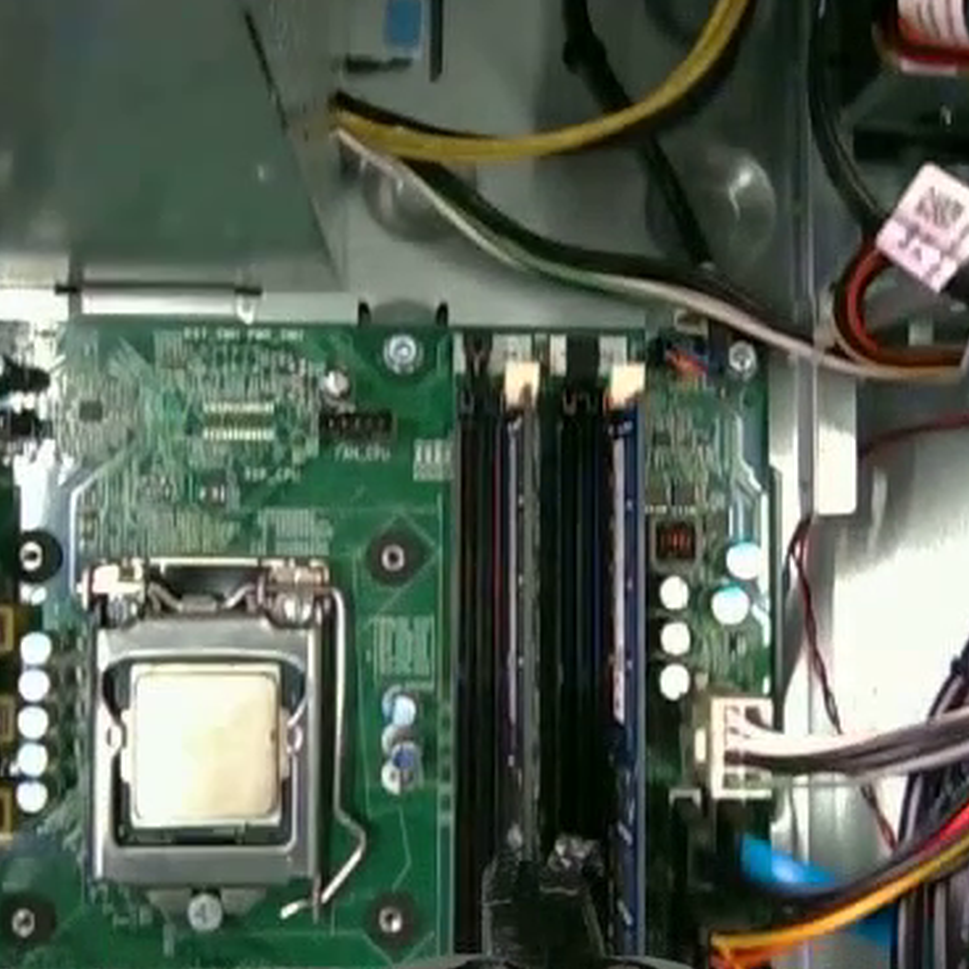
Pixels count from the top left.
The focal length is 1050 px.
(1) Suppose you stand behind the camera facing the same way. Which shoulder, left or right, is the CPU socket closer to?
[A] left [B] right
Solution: A
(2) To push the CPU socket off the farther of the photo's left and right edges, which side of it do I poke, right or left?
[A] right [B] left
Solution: B
